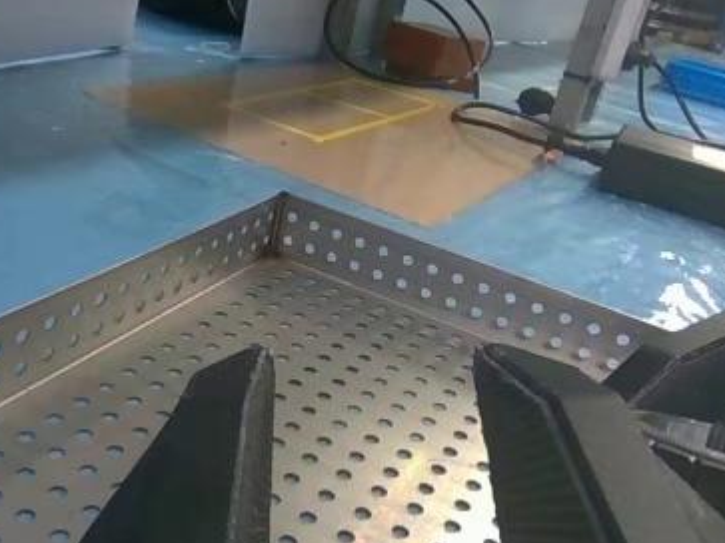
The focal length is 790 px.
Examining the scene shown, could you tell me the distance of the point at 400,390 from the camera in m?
0.35

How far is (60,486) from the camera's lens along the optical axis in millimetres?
252

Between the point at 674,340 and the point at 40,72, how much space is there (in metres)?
0.69

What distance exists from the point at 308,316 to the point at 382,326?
0.04 meters

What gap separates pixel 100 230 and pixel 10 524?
0.762ft

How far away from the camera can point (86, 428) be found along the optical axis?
0.28m

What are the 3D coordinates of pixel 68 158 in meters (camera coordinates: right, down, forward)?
(-0.202, -0.077, 0.523)

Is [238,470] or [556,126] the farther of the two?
[556,126]

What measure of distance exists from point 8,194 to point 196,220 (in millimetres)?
113

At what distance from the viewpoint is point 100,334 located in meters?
0.33

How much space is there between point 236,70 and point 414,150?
26.4cm

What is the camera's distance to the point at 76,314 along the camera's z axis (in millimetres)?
308

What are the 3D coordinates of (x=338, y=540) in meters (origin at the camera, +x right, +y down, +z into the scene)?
(-0.008, 0.091, 0.260)

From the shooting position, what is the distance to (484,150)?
79.6 cm

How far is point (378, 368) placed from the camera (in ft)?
1.21

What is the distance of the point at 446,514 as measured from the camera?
0.28 meters

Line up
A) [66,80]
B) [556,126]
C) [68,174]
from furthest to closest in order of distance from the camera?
[556,126], [66,80], [68,174]

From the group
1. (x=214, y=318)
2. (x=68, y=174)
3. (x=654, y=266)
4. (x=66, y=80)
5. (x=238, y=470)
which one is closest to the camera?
(x=238, y=470)

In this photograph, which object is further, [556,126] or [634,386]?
[556,126]

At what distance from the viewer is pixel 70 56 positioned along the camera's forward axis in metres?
0.77

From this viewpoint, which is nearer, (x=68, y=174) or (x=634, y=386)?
(x=634, y=386)

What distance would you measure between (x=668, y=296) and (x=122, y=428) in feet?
1.26

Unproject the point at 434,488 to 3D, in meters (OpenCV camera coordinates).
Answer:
(0.027, 0.083, 0.297)
